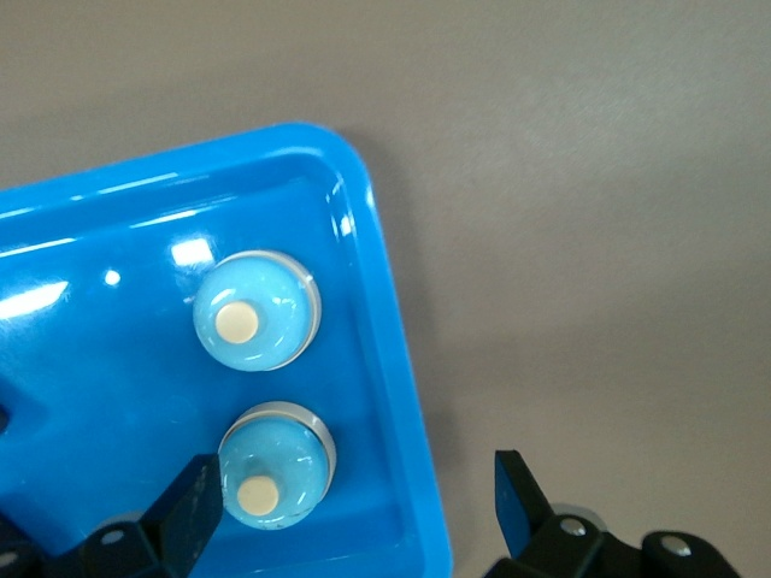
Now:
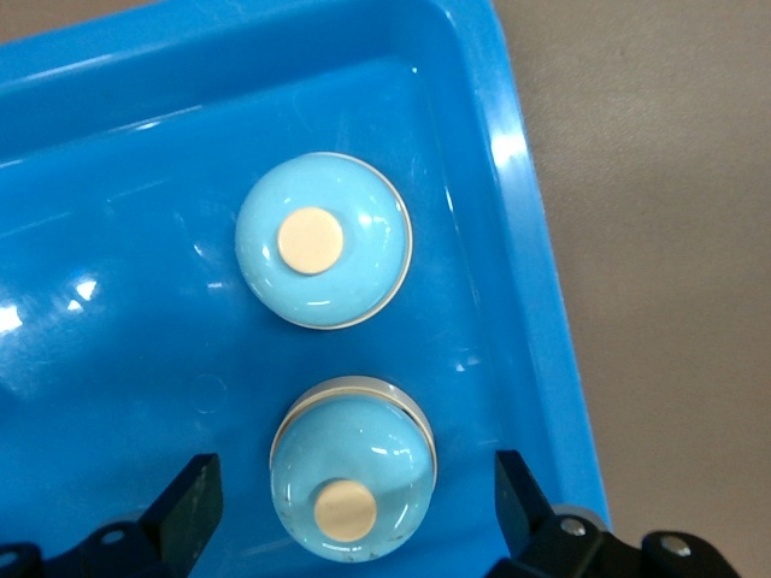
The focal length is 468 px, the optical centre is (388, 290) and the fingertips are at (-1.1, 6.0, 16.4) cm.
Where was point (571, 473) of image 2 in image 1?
[413, 485]
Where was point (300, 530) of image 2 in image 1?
[231, 506]
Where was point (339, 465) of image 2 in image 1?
[257, 465]
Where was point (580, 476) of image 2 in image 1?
[420, 483]
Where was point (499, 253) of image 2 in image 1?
[368, 323]
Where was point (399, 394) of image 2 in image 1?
[309, 415]
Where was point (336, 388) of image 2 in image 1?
[264, 411]
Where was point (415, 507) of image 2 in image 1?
[309, 494]
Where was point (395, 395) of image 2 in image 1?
[303, 416]
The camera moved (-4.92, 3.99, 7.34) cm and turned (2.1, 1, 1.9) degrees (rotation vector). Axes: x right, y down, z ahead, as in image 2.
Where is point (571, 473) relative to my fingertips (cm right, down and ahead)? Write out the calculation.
Match in image 1: (413, 485)
Lens distortion: small
With the camera's turn undone = (413, 485) rotated by (-2.1, -1, -1.9) degrees = (412, 504)
Parallax in x = 412 - 571 = -159 px
Pixels from centre = 412 - 388 = 24 px
Depth = (focal length · move right - pixels from centre · move ahead) / parallax = (468 · (-4.92) - 24 · 7.34) / (-159) = (-2302.56 - 176.16) / (-159) = -2478.72 / (-159) = 15.6 cm
Right of the camera = (x - centre x) · depth / focal length = (571 - 388) · 15.6 / 468 = 6.1 cm
Down from the camera = (y - centre y) · depth / focal length = (473 - 290) · 15.6 / 468 = 6.1 cm
From the fingertips = (right, down, depth) - fingertips = (6.1, 6.1, 15.6) - (-1.1, 6.0, 16.4) = (7.2, 0.1, -0.8) cm
Between the fingers? no
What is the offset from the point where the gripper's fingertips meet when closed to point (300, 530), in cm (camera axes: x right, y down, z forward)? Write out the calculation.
Match in image 1: (231, 506)
Lens distortion: small
With the camera's turn undone = (231, 506) rotated by (-2.1, -1, -1.9) degrees = (227, 534)
Parallax in x = 227 - 300 = -73 px
Pixels from centre = 227 - 388 = -161 px
Depth = (focal length · move right - pixels from centre · move ahead) / parallax = (468 · (-4.92) - (-161) · 7.34) / (-73) = (-2302.56 - (-1181.74)) / (-73) = -1120.82 / (-73) = 15.4 cm
Right of the camera = (x - centre x) · depth / focal length = (300 - 388) · 15.4 / 468 = -2.9 cm
Down from the camera = (y - centre y) · depth / focal length = (530 - 290) · 15.4 / 468 = 7.9 cm
From the fingertips = (right, down, depth) - fingertips = (-2.9, 7.9, 15.4) - (-1.1, 6.0, 16.4) = (-1.8, 1.9, -1.0) cm
Between the fingers? maybe
